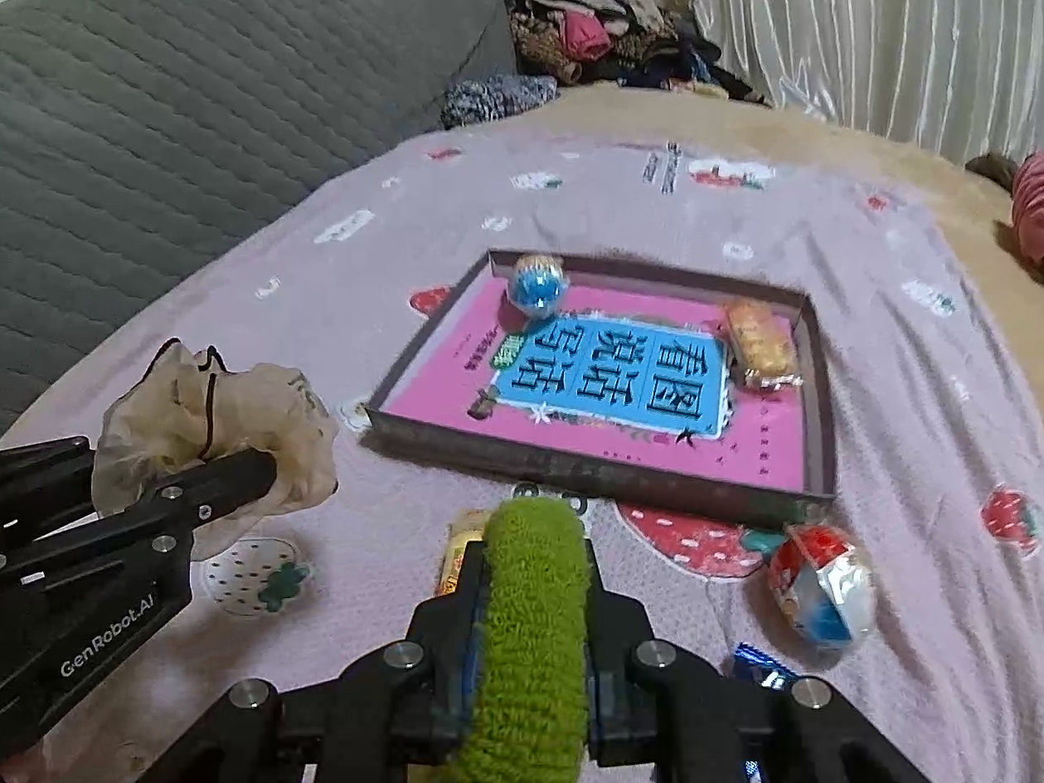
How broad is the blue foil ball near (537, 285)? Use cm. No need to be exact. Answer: 5 centimeters
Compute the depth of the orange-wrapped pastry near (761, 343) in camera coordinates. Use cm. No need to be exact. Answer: 35 centimeters
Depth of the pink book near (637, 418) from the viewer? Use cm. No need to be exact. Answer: 34 centimeters
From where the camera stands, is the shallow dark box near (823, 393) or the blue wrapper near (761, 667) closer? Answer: the blue wrapper
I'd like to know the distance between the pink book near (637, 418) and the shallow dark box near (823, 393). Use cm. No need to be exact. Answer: 14 centimeters
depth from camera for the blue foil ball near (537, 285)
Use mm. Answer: 401 millimeters
